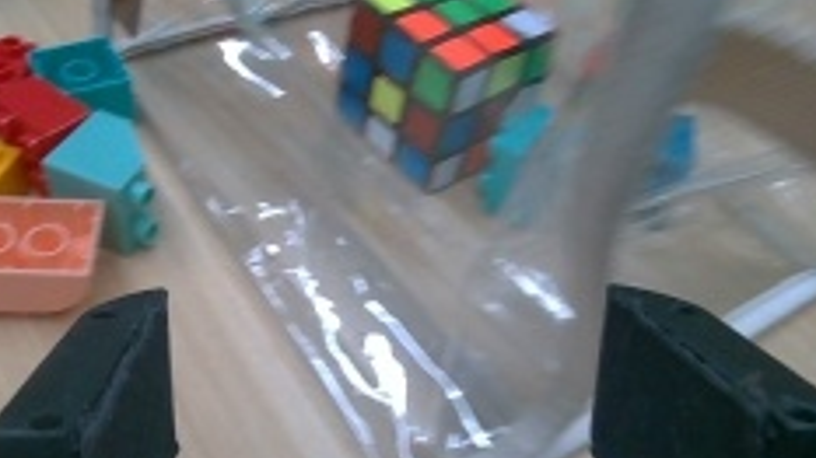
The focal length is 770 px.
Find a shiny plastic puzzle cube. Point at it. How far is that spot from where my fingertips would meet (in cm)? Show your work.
Where the fingertips would meet: pixel (381, 331), depth ≈ 11.2 cm
Shiny plastic puzzle cube: pixel (450, 43), depth ≈ 25.9 cm
Forward = object depth - fingertip depth = 25.9 - 11.2 = 14.7 cm
Right of the fingertips ≈ 3.5 cm
Down from the fingertips ≈ -8.9 cm
Straight-line distance = √(forward² + right² + down²) = √(14.7² + 3.5² + (-8.9)²) = 17.5 cm
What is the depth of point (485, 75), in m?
0.259
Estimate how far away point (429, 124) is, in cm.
26.9
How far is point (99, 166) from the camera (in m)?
0.244
